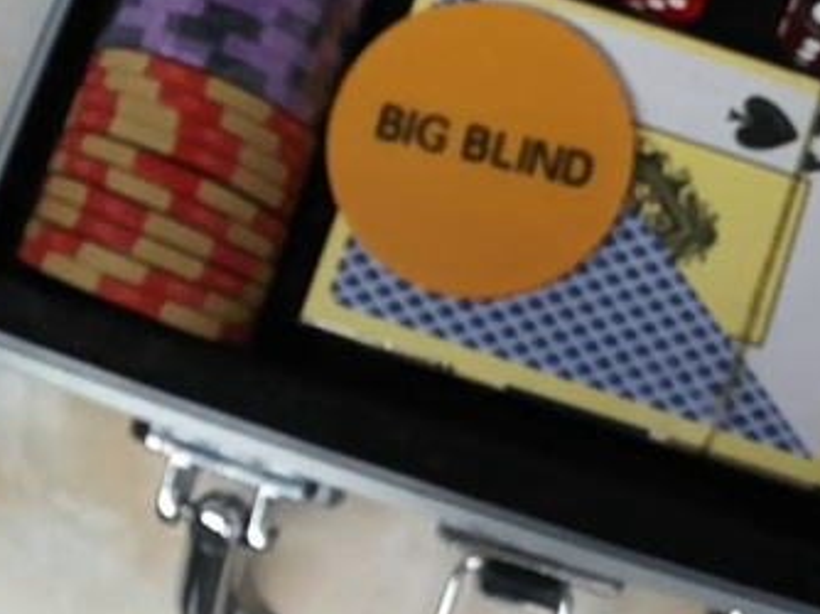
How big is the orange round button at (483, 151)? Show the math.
Actual span ≈ 4.8 cm
Edges: (327, 151), (634, 151)
Span in pixels = 634 − 327 = 307 px
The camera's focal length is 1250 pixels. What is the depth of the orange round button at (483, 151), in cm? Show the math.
Distance = focal length × actual span / span in pixels = 1250 × 4.8 / 307 = 19.5 cm
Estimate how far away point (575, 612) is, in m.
0.21
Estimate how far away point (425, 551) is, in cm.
21.3
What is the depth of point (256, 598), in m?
0.21
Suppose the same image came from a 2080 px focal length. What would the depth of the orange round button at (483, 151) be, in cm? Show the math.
Distance = focal length × actual span / span in pixels = 2080 × 4.8 / 307 = 32.5 cm
